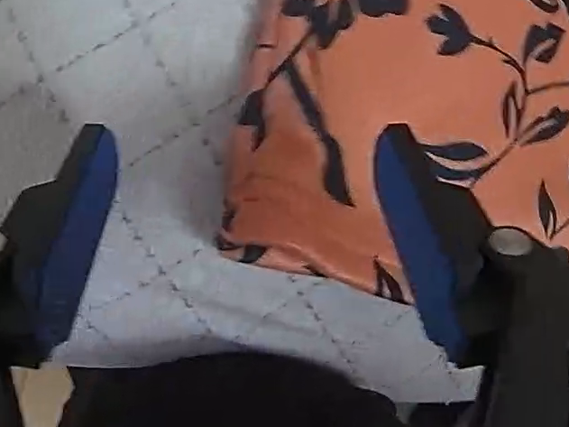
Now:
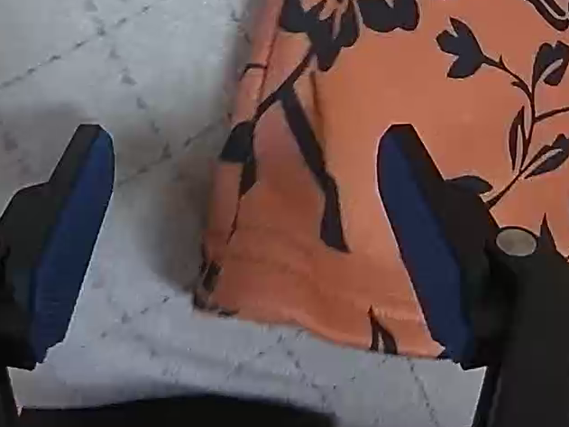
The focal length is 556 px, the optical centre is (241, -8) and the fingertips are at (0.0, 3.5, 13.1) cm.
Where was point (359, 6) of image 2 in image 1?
out of view
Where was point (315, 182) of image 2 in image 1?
[318, 139]
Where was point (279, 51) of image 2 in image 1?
[282, 33]
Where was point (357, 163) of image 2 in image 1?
[354, 129]
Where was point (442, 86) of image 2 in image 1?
[432, 62]
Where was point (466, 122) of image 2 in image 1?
[458, 93]
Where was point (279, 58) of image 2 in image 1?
[283, 38]
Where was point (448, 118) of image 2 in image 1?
[439, 90]
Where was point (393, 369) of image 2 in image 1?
[408, 327]
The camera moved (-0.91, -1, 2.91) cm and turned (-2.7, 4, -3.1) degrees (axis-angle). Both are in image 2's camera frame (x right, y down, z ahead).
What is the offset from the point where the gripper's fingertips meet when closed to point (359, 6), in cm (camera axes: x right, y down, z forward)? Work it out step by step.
Match in image 1: out of view, so can't triangulate
Depth by eye ~ 15.7 cm
Right of the camera = (x - centre x) * depth / focal length = (359 - 241) * 15.7 / 556 = 3.3 cm
Down from the camera = (y - centre y) * depth / focal length = (6 - (-8)) * 15.7 / 556 = 0.4 cm
From the fingertips = (right, down, depth) - fingertips = (3.3, 0.4, 15.7) - (0.0, 3.5, 13.1) = (3.3, -3.1, 2.6) cm
Is that point where the fingertips would close? no
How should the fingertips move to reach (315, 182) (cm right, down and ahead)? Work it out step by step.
Match in image 1: (318, 139)
Lens distortion: small
Corrected for the turn = (318, 139) rotated by (2.7, -4, 3.1) degrees = (271, 113)
Disparity in y = 113 - 182 = -69 px
Pixels from centre = 113 - (-8) = 121 px
Depth = (focal length * move down - pixels from centre * move ahead) / disparity = (556 * (-1) - 121 * 2.91) / (-69) = (-556 - 352.11) / (-69) = -908.11 / (-69) = 13.2 cm
Right of the camera ~ 1.8 cm
Down from the camera ~ 4.7 cm
From the fingertips = (right, down, depth) - fingertips = (1.8, 4.7, 13.2) - (0.0, 3.5, 13.1) = (1.8, 1.2, 0.1) cm
Is that point where the fingertips would close? maybe
